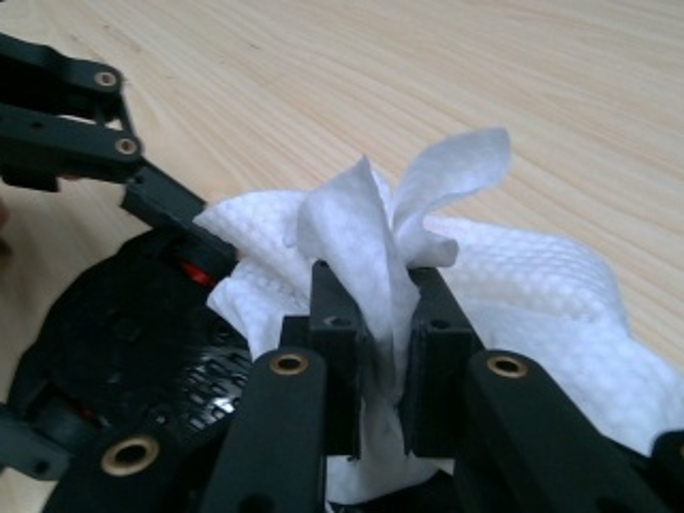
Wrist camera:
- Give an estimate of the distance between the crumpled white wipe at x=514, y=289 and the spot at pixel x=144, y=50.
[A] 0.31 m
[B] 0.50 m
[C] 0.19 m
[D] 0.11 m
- A
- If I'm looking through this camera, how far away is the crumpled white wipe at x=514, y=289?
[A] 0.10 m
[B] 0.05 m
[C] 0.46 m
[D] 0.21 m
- A
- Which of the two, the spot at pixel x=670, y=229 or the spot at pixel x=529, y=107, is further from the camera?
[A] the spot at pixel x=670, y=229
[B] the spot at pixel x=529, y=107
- B
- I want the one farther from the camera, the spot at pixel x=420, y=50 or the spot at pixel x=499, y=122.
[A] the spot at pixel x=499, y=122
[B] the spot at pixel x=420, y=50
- B
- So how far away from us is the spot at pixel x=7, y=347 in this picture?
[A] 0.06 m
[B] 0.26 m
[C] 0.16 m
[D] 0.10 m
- C
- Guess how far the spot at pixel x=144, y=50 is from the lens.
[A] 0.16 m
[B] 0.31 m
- B
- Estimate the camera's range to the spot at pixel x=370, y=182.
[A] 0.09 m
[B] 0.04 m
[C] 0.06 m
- A
